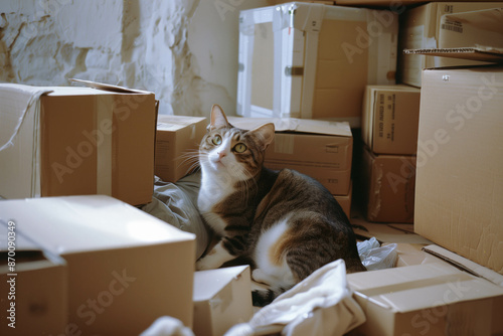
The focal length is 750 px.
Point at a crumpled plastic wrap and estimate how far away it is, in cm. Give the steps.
Position in the image: (376, 255)
Opposite edges: (358, 249), (395, 260)
Span in the image = √((395 - 358)² + (260 - 249)²) = 39 px
Physical span ≈ 9.5 cm
Depth = focal length · physical span / span in the image = 750 · 9.5 / 39 = 182.7 cm
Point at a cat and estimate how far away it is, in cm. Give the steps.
Position in the image: (267, 211)
Opposite edges: (204, 137), (349, 272)
Span in the image = √((349 - 204)² + (272 - 137)²) = 198 px
Physical span ≈ 48.6 cm
Depth = focal length · physical span / span in the image = 750 · 48.6 / 198 = 184.1 cm
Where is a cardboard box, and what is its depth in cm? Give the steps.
Position in the image: (309, 149)
Opposite edges: (229, 117), (350, 167)
Span in the image = √((350 - 229)² + (167 - 117)²) = 131 px
Physical span ≈ 36.2 cm
Depth = focal length · physical span / span in the image = 750 · 36.2 / 131 = 207.3 cm
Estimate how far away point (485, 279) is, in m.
1.585
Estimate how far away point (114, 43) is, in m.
2.357
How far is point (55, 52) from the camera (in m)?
2.354
